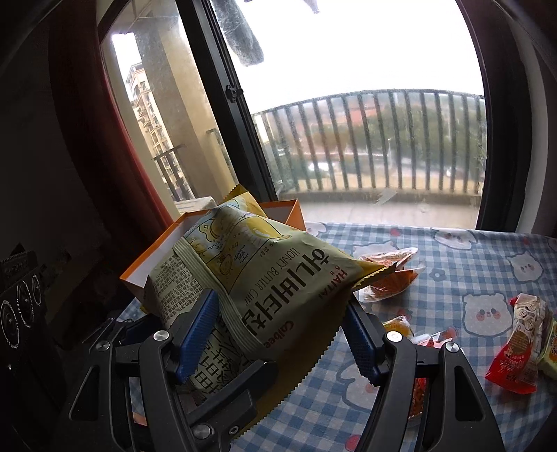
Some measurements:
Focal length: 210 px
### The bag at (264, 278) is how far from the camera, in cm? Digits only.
11.0

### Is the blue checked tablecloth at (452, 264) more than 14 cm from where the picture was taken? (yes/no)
yes

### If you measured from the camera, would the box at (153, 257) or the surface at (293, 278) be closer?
surface at (293, 278)

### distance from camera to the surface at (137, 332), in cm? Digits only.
12.3

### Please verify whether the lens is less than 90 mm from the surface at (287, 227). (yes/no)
no

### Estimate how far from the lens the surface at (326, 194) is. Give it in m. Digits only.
0.689

